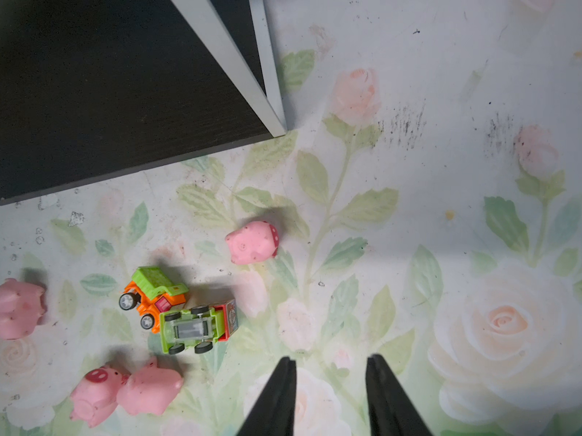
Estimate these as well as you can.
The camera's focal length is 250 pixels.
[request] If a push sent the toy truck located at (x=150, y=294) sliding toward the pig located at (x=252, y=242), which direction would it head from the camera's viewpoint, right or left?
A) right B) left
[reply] A
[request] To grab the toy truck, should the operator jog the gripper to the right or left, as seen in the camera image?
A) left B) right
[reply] A
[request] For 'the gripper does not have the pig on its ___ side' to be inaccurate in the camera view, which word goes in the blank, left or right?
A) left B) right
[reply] A
